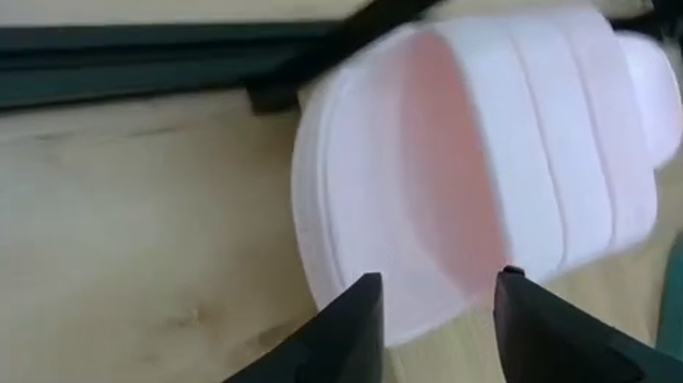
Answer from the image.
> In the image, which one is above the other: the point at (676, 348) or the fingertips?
the fingertips
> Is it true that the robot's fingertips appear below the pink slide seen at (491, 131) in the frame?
yes
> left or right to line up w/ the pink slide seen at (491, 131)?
right
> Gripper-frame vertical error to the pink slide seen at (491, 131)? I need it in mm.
up: 29
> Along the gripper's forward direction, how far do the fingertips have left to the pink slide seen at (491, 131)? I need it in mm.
46
